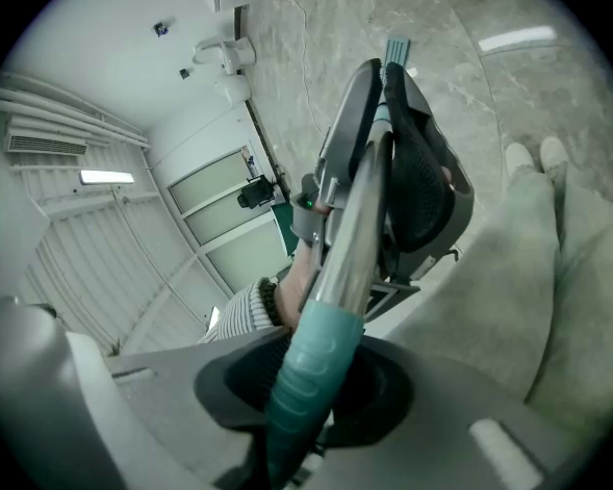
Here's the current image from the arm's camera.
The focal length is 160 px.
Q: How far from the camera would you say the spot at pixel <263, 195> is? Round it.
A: 11ft
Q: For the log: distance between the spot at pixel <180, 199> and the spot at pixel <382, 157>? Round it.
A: 14ft
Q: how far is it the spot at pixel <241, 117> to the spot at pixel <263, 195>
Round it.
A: 6ft
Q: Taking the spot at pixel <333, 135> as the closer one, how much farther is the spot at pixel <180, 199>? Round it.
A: 10ft
